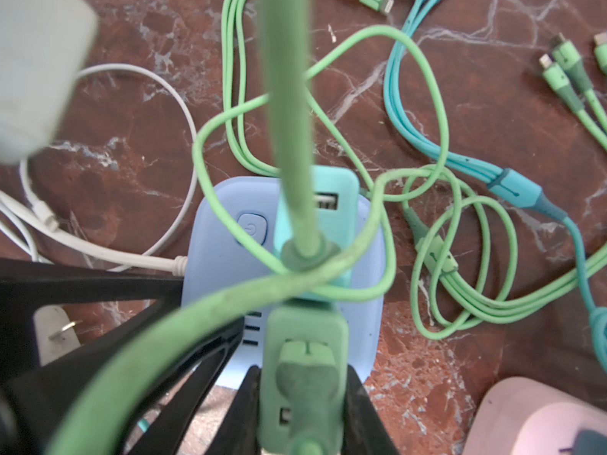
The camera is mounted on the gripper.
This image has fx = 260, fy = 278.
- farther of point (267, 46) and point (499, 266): Point (499, 266).
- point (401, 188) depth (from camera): 16 centimeters.
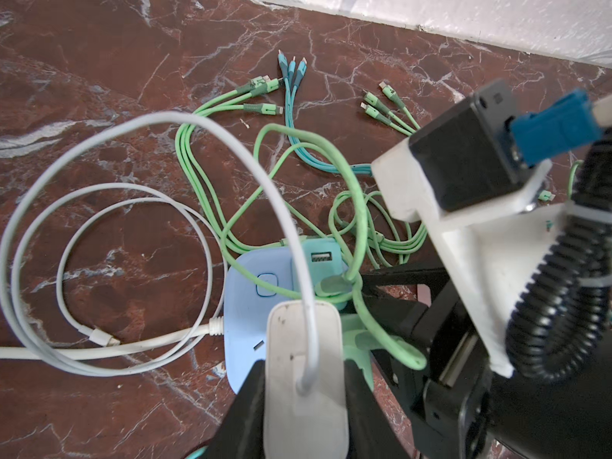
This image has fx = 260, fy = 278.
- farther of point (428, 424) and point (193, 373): Point (193, 373).
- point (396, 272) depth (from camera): 17 centimeters.
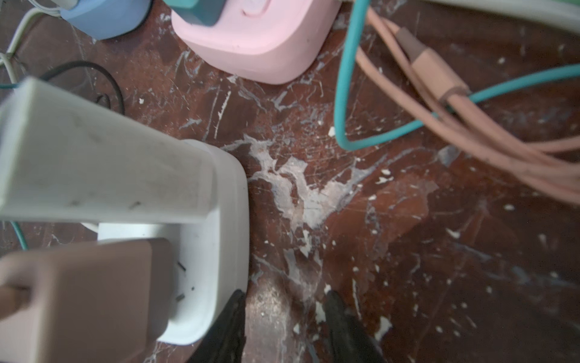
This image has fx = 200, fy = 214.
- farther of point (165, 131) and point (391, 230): Point (165, 131).
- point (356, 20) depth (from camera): 5 centimeters.
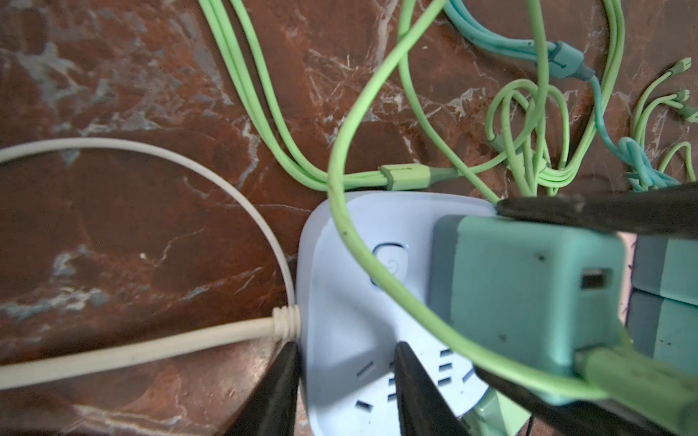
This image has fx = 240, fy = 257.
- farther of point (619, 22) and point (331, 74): Point (619, 22).
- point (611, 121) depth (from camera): 19 centimeters.
